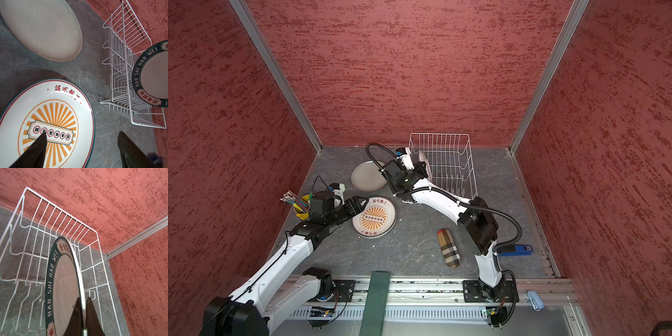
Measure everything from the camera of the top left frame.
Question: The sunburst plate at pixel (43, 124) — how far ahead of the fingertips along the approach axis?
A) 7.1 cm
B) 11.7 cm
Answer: A

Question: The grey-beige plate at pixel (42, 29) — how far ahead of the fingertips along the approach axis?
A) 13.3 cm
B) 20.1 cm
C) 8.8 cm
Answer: B

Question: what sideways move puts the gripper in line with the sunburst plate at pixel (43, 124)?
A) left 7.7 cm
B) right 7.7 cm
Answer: A

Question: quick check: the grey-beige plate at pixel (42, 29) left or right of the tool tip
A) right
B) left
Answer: B

